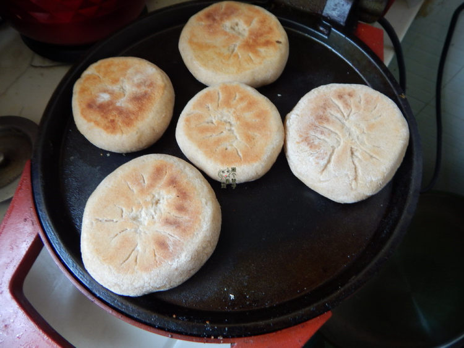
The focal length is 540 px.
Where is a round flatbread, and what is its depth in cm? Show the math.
Pixel: (150, 225)
Opposite edges: (95, 279), (200, 174)
Size in pixels = √((200 − 95)² + (279 − 174)²) = 148 px
True size ≈ 10.8 cm
Distance = focal length × true size ÷ size in pixels = 540 × 10.8 ÷ 148 = 39.4 cm
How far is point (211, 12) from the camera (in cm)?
47.0
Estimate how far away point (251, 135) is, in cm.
42.1
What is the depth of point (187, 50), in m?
0.453
